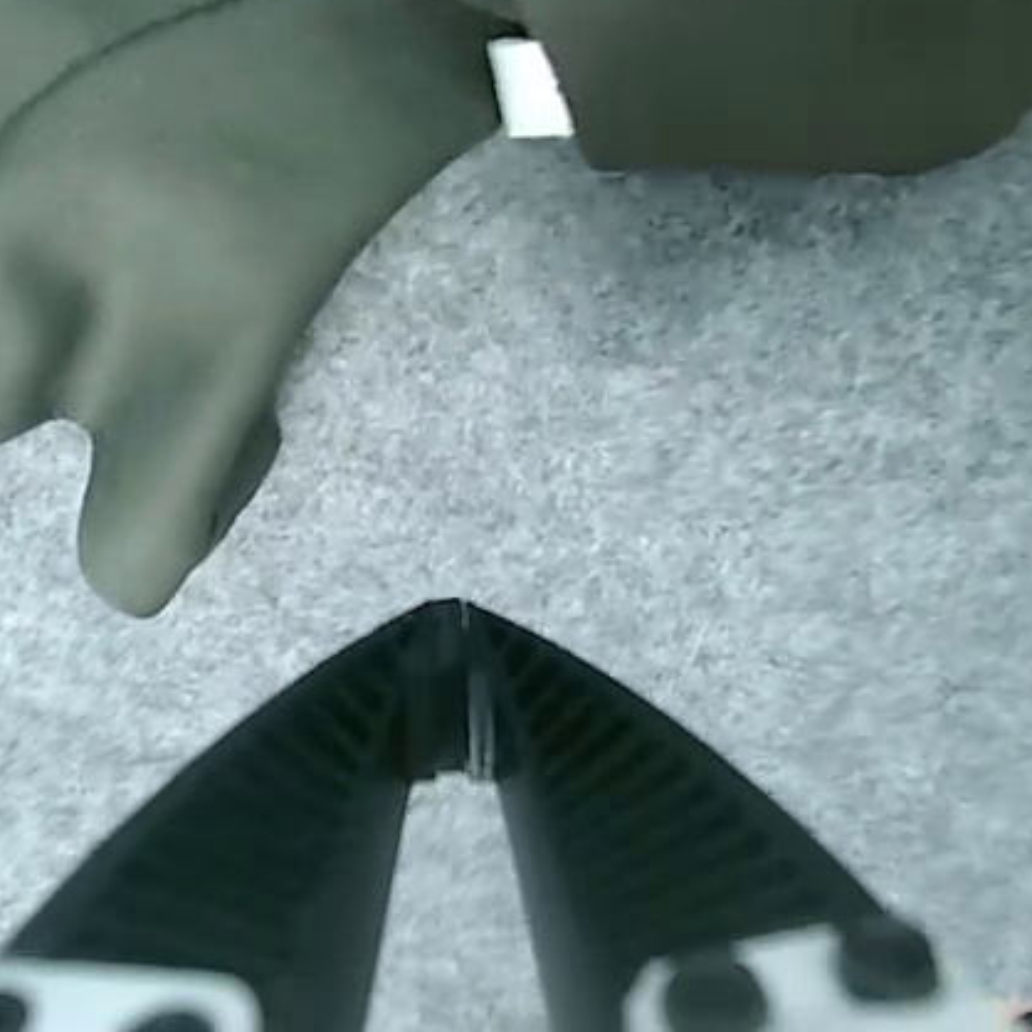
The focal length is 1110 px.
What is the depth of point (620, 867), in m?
0.090
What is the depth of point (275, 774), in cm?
10.1
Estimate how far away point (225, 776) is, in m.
0.100
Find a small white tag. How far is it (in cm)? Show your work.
Location: (534, 107)
Opposite edges: (521, 40), (541, 137)
Size in pixels = √((541 − 521)² + (137 − 40)²) = 99 px
Real size ≈ 1.2 cm
Distance = focal length × real size ÷ size in pixels = 1110 × 1.2 ÷ 99 = 13.5 cm
